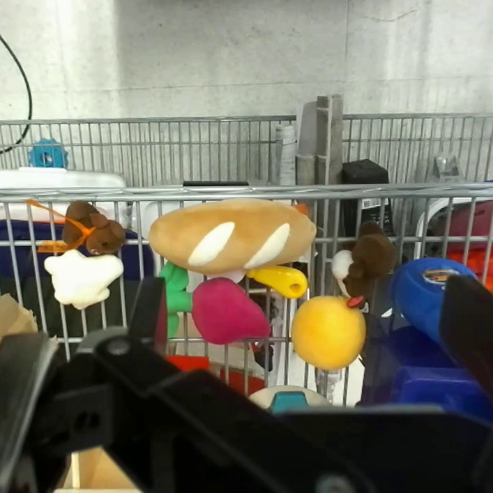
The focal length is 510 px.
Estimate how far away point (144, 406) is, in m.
0.099
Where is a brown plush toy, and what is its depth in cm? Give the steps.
Location: (363, 261)
Edge pixels: (341, 291), (386, 236)
Size in pixels = √((386 − 341)² + (291 − 236)²) = 71 px
Real size ≈ 6.2 cm
Depth = focal length × real size ÷ size in pixels = 510 × 6.2 ÷ 71 = 44.5 cm
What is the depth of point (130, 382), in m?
0.105
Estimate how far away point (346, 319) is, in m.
0.444
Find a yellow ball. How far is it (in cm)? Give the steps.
Location: (329, 323)
Edge pixels: (291, 333), (365, 333)
Size in pixels = 365 − 291 = 74 px
Real size ≈ 6.5 cm
Depth = focal length × real size ÷ size in pixels = 510 × 6.5 ÷ 74 = 44.8 cm
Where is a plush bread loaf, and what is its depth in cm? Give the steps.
Location: (226, 236)
Edge pixels: (152, 249), (311, 221)
Size in pixels = √((311 − 152)² + (249 − 221)²) = 161 px
Real size ≈ 13.7 cm
Depth = focal length × real size ÷ size in pixels = 510 × 13.7 ÷ 161 = 43.4 cm
